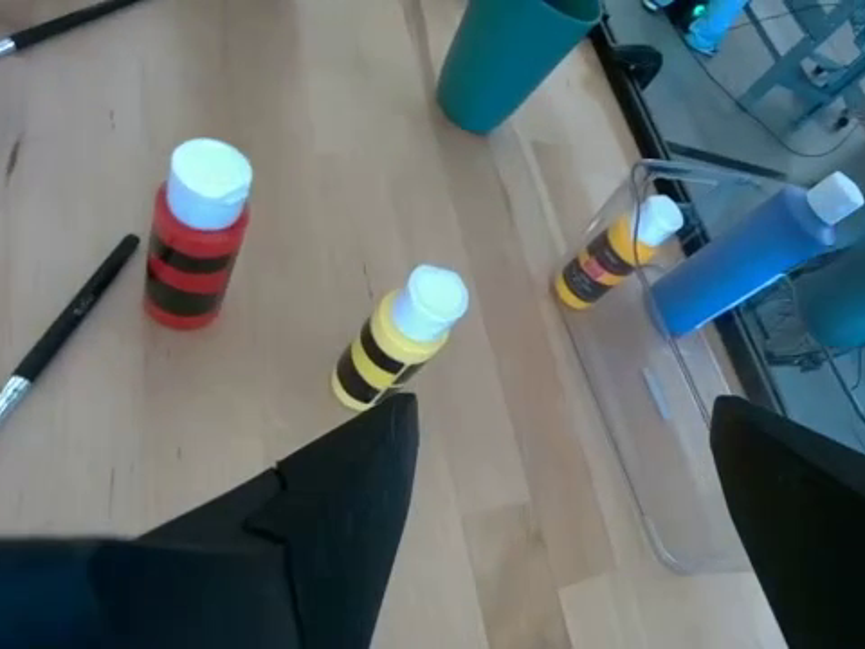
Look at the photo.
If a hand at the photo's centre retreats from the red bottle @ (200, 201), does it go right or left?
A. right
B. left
A

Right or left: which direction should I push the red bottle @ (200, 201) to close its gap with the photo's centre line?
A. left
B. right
B

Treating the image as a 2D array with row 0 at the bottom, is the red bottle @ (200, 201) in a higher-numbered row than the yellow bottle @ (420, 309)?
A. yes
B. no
A

